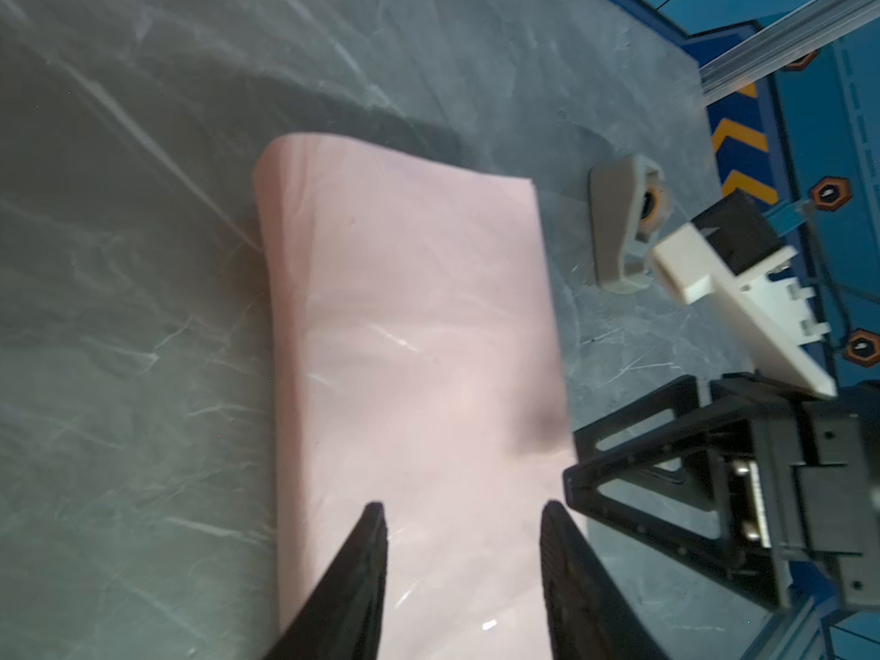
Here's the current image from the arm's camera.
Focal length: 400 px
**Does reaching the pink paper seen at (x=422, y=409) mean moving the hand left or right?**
left

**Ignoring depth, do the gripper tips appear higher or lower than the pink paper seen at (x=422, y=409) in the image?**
lower

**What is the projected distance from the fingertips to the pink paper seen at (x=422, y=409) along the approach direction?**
7.1 centimetres

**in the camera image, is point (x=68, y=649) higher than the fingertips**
no

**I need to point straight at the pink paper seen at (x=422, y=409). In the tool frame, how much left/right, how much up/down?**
left by 1.7 centimetres, down by 2.8 centimetres

